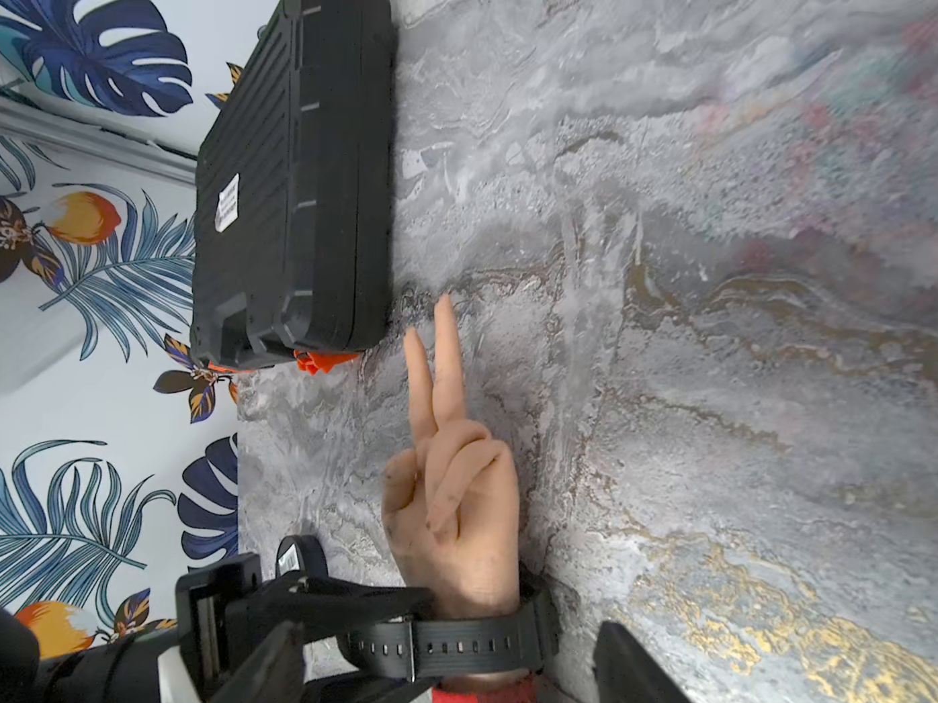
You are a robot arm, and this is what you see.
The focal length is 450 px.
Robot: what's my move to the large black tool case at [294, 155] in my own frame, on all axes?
Left by 0.118 meters, up by 0.086 meters, forward by 0.305 meters.
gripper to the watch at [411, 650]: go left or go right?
Left.
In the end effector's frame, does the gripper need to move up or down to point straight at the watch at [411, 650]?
Down.
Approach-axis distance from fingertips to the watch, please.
~0.074 meters.
